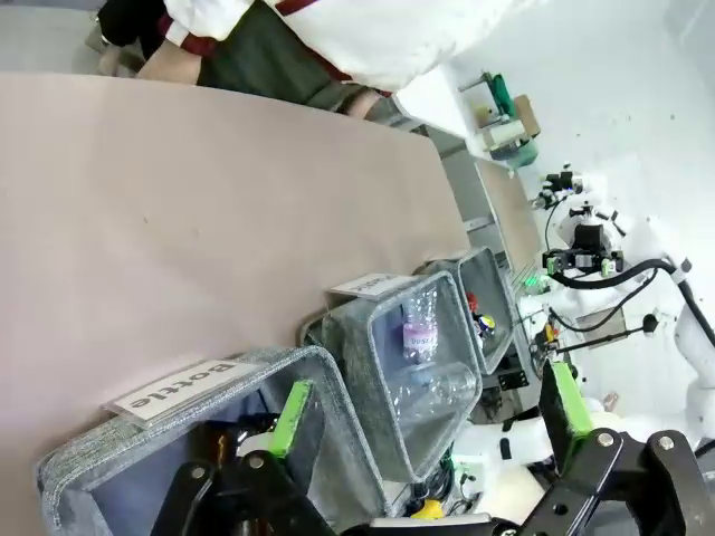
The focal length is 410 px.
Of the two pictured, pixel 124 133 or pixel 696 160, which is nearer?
pixel 124 133

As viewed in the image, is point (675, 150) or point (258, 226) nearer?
point (258, 226)

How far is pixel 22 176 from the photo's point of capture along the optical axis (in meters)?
0.251

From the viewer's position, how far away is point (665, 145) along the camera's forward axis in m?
2.314

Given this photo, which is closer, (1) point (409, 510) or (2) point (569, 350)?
(1) point (409, 510)

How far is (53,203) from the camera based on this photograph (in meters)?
0.273

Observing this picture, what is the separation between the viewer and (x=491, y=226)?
82.17 inches

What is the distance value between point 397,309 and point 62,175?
0.520 metres

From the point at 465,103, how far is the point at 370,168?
1546 millimetres

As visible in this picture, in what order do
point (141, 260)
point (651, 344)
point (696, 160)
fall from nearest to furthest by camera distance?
1. point (141, 260)
2. point (696, 160)
3. point (651, 344)

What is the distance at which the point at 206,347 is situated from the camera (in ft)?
1.217

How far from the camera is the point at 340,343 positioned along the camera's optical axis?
456mm

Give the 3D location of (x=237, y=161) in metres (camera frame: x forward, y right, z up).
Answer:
(0.467, -0.147, 0.138)

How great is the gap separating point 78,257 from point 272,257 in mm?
232

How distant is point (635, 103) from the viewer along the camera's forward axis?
2.379m

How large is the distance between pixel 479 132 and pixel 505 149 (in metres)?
0.357

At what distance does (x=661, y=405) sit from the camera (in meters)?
2.541

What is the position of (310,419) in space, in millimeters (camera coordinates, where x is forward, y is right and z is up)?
(125, -15, -47)

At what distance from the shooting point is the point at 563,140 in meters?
2.781

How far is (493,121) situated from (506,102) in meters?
0.173

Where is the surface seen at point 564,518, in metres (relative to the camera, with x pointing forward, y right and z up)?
(0.063, 0.041, -0.049)

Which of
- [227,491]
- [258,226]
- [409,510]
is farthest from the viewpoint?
[409,510]

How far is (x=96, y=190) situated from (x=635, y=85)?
3397 millimetres
